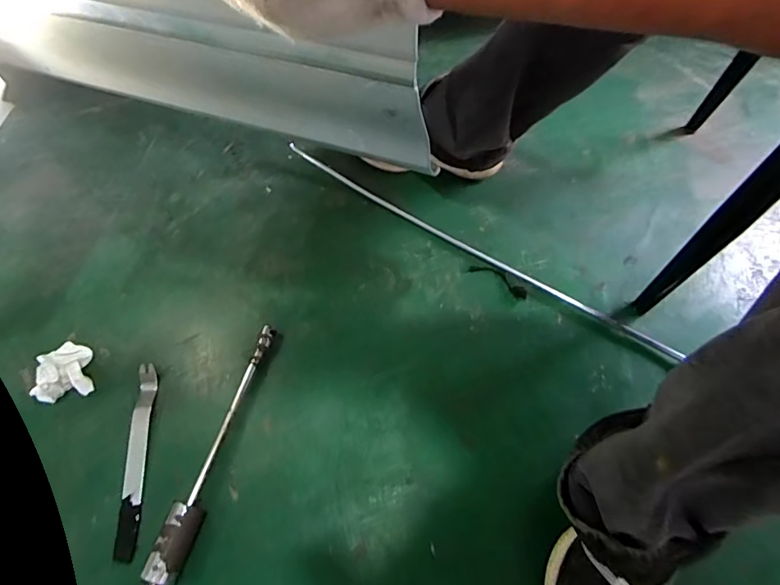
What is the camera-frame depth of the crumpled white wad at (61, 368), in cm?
66.2
